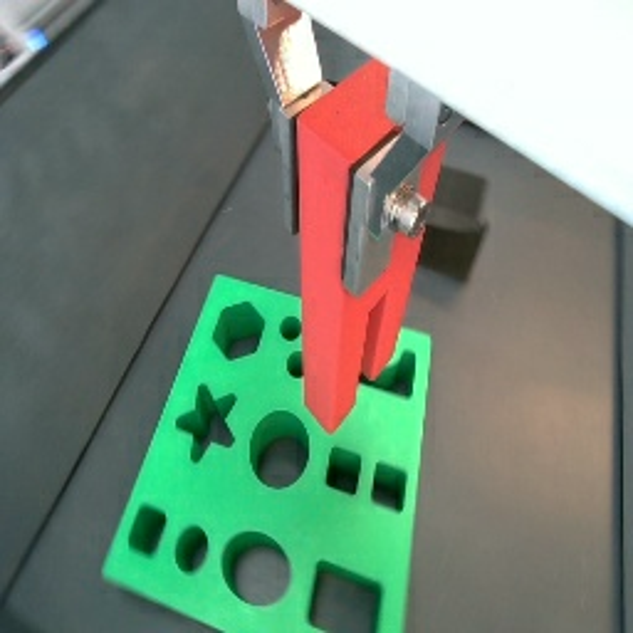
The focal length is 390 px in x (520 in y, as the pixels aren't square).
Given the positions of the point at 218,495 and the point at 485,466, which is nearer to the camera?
the point at 218,495

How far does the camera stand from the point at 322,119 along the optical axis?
0.405ft

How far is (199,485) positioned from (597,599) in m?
0.346

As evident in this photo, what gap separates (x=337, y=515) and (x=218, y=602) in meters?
0.103

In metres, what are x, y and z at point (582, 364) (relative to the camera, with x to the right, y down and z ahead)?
(0.298, 0.037, 0.417)

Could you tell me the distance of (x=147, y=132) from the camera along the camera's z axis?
1.515ft

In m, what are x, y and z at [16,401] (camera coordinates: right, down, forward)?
(-0.270, 0.057, 0.354)

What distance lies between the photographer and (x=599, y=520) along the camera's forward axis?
1.156 ft

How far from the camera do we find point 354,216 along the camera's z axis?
0.123 m

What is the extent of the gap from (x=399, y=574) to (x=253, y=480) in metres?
0.129

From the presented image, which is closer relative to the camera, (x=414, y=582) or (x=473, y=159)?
(x=414, y=582)

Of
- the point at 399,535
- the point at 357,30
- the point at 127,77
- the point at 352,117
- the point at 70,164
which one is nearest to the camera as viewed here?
the point at 357,30

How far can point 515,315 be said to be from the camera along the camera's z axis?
0.446m

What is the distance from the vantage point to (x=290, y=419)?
1.184 feet

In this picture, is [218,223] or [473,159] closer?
[218,223]

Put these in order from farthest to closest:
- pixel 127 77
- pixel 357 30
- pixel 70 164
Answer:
pixel 127 77 → pixel 70 164 → pixel 357 30

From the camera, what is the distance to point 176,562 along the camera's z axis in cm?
30.4

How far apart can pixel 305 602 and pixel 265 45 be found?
0.926 ft

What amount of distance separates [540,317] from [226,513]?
1.238 feet

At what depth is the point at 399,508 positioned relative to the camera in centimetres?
33.6

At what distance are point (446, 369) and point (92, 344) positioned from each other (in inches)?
14.84

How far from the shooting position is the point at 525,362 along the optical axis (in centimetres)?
42.1

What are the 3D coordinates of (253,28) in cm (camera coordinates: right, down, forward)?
(-1.7, -6.5, 11.5)
